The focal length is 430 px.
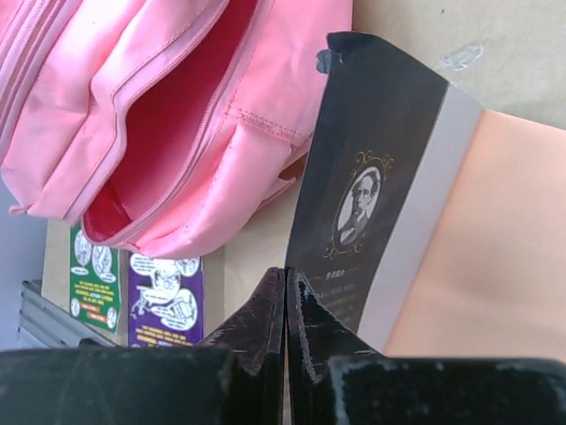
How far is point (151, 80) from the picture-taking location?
0.717 ft

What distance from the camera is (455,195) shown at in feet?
0.922

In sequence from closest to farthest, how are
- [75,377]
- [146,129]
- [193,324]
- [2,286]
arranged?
[75,377] < [146,129] < [193,324] < [2,286]

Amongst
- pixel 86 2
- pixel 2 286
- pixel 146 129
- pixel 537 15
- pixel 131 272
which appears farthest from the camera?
pixel 2 286

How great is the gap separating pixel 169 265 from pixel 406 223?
0.901 ft

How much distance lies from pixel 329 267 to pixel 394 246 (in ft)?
0.241

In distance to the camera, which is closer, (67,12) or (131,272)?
(67,12)

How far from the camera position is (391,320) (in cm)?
28.8

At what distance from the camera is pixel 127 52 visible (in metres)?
0.215

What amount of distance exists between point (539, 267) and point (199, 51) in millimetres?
249

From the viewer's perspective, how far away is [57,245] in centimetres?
60.3

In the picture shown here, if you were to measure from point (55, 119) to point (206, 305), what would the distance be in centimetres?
21.0

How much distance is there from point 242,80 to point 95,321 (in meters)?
0.381

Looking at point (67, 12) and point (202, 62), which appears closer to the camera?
point (67, 12)

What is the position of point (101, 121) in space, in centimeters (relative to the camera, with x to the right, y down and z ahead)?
(-11.0, -5.6, 26.1)

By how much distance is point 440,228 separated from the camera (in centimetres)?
28.6

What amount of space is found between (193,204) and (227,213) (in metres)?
0.023

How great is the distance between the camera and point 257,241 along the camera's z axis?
386 mm

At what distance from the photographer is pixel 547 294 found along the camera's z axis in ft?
0.808

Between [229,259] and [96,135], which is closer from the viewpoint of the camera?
[96,135]

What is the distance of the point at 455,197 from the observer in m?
0.281

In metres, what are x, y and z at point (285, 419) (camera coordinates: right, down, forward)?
(0.001, 0.051, 0.102)

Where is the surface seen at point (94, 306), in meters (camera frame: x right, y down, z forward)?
(-0.226, 0.112, 0.504)
